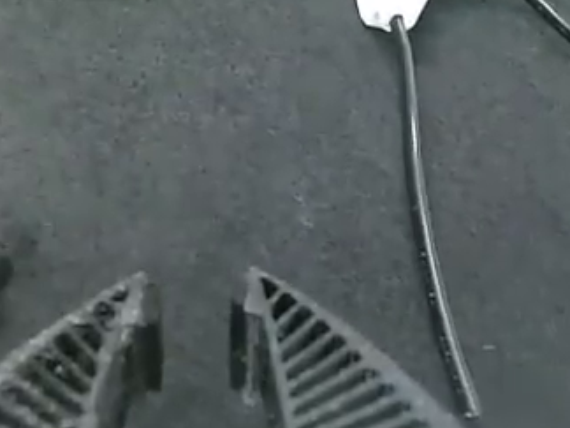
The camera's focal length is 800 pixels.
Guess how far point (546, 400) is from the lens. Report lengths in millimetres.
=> 209
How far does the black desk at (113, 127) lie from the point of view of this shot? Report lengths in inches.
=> 8.4
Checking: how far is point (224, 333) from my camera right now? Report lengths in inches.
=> 7.7
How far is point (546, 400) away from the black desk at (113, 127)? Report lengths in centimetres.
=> 13.2
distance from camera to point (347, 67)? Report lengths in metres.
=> 0.247
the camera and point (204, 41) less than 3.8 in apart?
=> No
